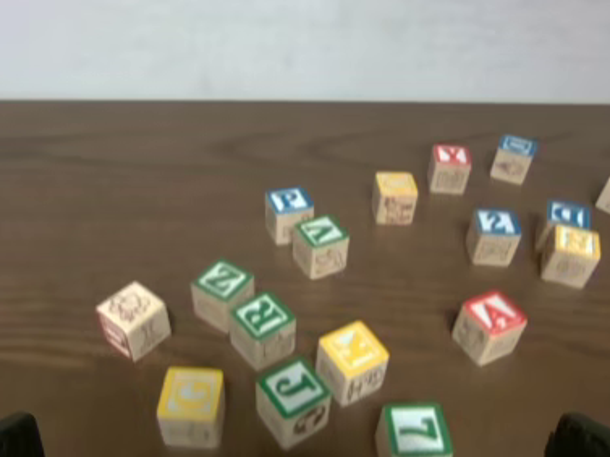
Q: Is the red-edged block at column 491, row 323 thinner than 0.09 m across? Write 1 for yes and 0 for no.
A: 1
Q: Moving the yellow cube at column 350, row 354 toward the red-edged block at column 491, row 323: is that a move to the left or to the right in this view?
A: right
